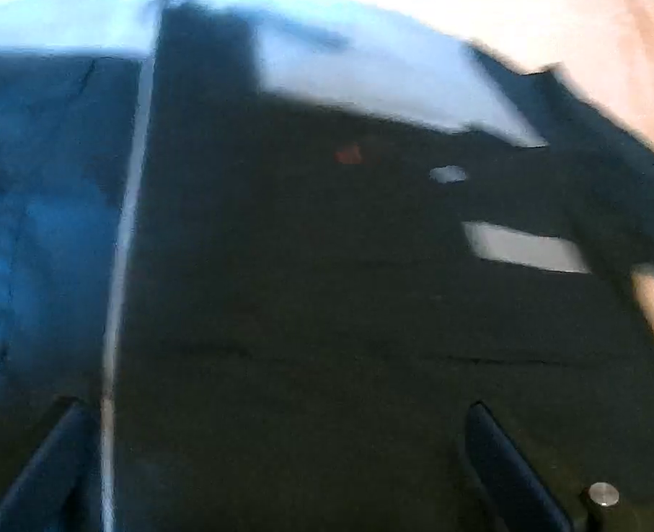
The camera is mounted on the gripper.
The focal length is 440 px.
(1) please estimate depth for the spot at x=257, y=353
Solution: 13.4 centimeters from the camera.
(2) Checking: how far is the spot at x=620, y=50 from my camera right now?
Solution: It's roughly 47.7 centimeters from the lens.
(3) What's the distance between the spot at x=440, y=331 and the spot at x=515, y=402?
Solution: Approximately 4.2 centimeters.
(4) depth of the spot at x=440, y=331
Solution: The spot at x=440, y=331 sits about 16.7 centimeters away.
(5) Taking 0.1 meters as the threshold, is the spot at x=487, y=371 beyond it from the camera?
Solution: yes
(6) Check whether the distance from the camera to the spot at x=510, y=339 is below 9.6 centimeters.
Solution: no
